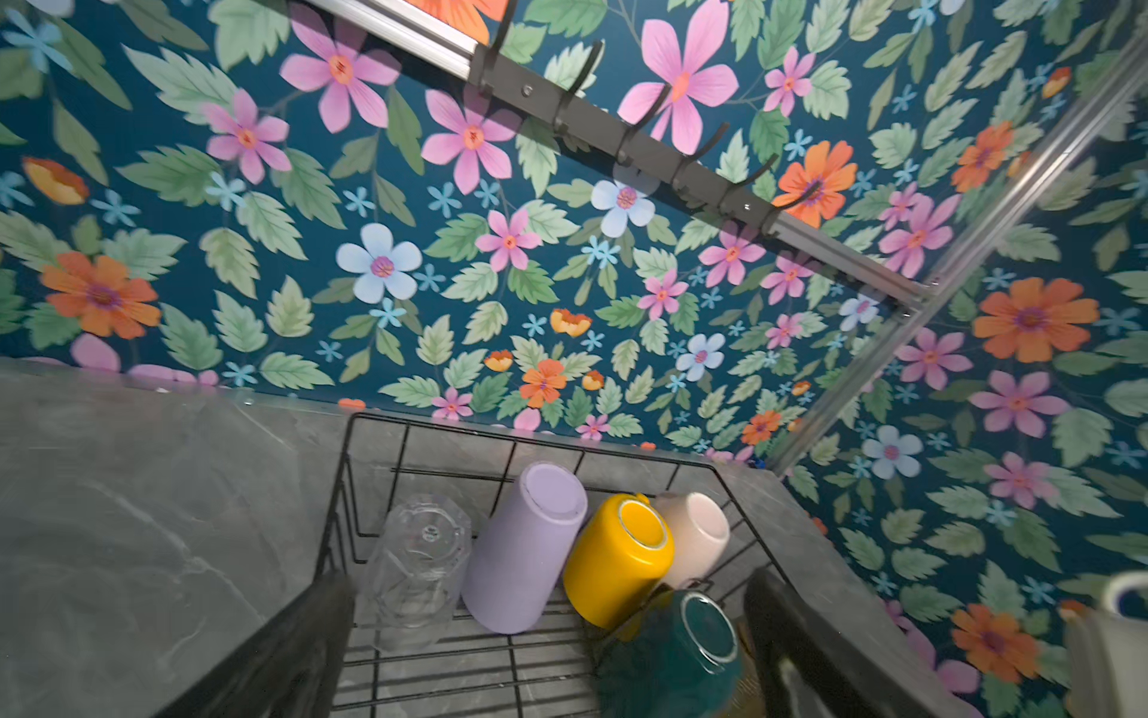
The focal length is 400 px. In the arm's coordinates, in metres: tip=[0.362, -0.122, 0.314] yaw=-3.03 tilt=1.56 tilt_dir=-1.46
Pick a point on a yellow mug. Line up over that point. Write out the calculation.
Yellow mug: pixel (619, 562)
Where the gripper would land: below the picture
Offset right in the picture ~ 0.144 m
Offset up in the picture ~ 0.181 m
Picture right, in the arm's axes = (cos(yaw), sin(yaw)) = (cos(-3.03), sin(-3.03)) = (-0.994, -0.111)
Picture up, in the arm's axes = (-sin(yaw), cos(yaw)) = (0.111, -0.994)
Move = offset right * picture right + offset up * picture up = 0.144 * (-0.994, -0.111) + 0.181 * (0.111, -0.994) = (-0.123, -0.196) m
New position = tip + move = (0.362, -0.122) + (-0.123, -0.196) = (0.239, -0.318) m
Distance to move = sqrt((-0.123)**2 + (-0.196)**2) = 0.231 m
Lined up already (within 0.02 m)? 0.231 >= 0.02, so no
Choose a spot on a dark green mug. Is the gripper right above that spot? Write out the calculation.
Dark green mug: pixel (671, 662)
Where the gripper would land: below the picture
Offset right in the picture ~ 0.170 m
Offset up in the picture ~ 0.105 m
Picture right, in the arm's axes = (cos(yaw), sin(yaw)) = (cos(-3.03), sin(-3.03)) = (-0.994, -0.111)
Picture up, in the arm's axes = (-sin(yaw), cos(yaw)) = (0.111, -0.994)
Move = offset right * picture right + offset up * picture up = 0.170 * (-0.994, -0.111) + 0.105 * (0.111, -0.994) = (-0.157, -0.123) m
New position = tip + move = (0.362, -0.122) + (-0.157, -0.123) = (0.205, -0.245) m
Distance to move = sqrt((-0.157)**2 + (-0.123)**2) = 0.199 m
Lined up (within 0.02 m)? 0.199 >= 0.02, so no
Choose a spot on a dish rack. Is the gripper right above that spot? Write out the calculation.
Dish rack: pixel (480, 674)
Where the gripper would land: below the picture
Offset right in the picture ~ 0.059 m
Offset up in the picture ~ 0.133 m
Picture right, in the arm's axes = (cos(yaw), sin(yaw)) = (cos(-3.03), sin(-3.03)) = (-0.994, -0.111)
Picture up, in the arm's axes = (-sin(yaw), cos(yaw)) = (0.111, -0.994)
Move = offset right * picture right + offset up * picture up = 0.059 * (-0.994, -0.111) + 0.133 * (0.111, -0.994) = (-0.044, -0.139) m
New position = tip + move = (0.362, -0.122) + (-0.044, -0.139) = (0.318, -0.261) m
Distance to move = sqrt((-0.044)**2 + (-0.139)**2) = 0.146 m
Lined up (within 0.02 m)? 0.146 >= 0.02, so no
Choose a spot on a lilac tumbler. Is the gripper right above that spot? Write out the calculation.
Lilac tumbler: pixel (524, 542)
Where the gripper would land: below the picture
Offset right in the picture ~ 0.049 m
Offset up in the picture ~ 0.160 m
Picture right, in the arm's axes = (cos(yaw), sin(yaw)) = (cos(-3.03), sin(-3.03)) = (-0.994, -0.111)
Picture up, in the arm's axes = (-sin(yaw), cos(yaw)) = (0.111, -0.994)
Move = offset right * picture right + offset up * picture up = 0.049 * (-0.994, -0.111) + 0.160 * (0.111, -0.994) = (-0.031, -0.164) m
New position = tip + move = (0.362, -0.122) + (-0.031, -0.164) = (0.331, -0.286) m
Distance to move = sqrt((-0.031)**2 + (-0.164)**2) = 0.167 m
Lined up (within 0.02 m)? 0.167 >= 0.02, so no
